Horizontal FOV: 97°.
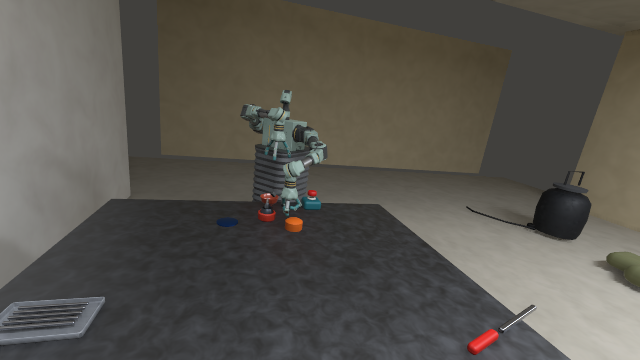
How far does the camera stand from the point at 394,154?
767.4 centimetres

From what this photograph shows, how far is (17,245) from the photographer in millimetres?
1871

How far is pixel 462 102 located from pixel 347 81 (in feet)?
11.083

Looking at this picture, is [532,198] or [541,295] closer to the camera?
[541,295]

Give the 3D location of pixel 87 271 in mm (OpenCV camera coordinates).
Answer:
(-791, 311, 968)

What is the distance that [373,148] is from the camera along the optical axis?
746.4 centimetres

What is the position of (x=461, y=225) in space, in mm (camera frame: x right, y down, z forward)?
(2086, 671, 4194)

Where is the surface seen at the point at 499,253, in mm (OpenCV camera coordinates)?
(2168, 888, 3435)

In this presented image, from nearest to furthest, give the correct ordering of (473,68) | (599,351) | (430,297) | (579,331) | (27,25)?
1. (430,297)
2. (27,25)
3. (599,351)
4. (579,331)
5. (473,68)

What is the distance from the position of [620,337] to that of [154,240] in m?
3.379

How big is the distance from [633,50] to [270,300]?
297.69 inches

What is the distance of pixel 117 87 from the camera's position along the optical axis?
3.274m

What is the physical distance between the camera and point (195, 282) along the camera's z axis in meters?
0.979

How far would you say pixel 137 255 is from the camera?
109.0 cm

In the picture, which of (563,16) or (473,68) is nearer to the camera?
(563,16)

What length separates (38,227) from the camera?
2.063 metres

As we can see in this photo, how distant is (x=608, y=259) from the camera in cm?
332.5

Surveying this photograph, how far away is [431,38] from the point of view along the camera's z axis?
7019 mm

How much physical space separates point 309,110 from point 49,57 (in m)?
5.027

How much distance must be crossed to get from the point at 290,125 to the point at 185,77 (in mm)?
5034

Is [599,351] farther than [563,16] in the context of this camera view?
No

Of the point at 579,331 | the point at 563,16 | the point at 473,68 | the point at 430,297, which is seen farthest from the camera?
the point at 473,68

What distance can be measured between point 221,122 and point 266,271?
5839 mm
